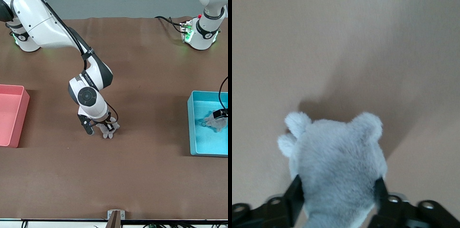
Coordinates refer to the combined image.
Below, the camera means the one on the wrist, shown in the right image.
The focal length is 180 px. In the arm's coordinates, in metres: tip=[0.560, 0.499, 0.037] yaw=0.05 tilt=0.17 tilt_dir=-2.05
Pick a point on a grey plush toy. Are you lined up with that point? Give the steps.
Grey plush toy: pixel (336, 166)
Going straight down, the gripper lands at: (338, 181)
Error right in the image: about 0.001 m
Error up in the image: about 0.028 m
Image right, in the arm's axes = (cos(yaw), sin(yaw)) = (cos(0.05), sin(0.05)) = (0.999, 0.050)
Image up, in the arm's axes = (-sin(yaw), cos(yaw)) = (-0.050, 0.999)
Move = error right * image right + error up * image up = 0.001 * (0.999, 0.050) + 0.028 * (-0.050, 0.999) = (0.000, 0.028) m
New position = tip + move = (0.560, 0.499) + (0.000, 0.028) = (0.560, 0.527) m
Length of the move = sqrt(0.000^2 + 0.028^2) = 0.028 m
Lined up (within 0.02 m)? 0.028 >= 0.02, so no
